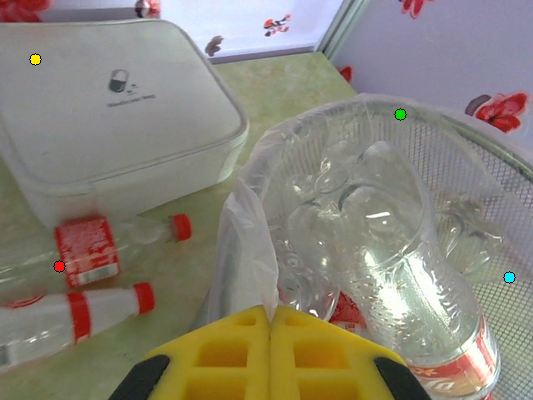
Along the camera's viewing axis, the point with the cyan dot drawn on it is 7.7 inches out.
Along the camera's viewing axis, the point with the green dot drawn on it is 7.2 inches out.
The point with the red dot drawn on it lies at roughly 13.2 inches from the camera.
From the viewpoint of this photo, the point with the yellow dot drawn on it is 13.6 inches away.
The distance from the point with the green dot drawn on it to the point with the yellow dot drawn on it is 14.7 inches.
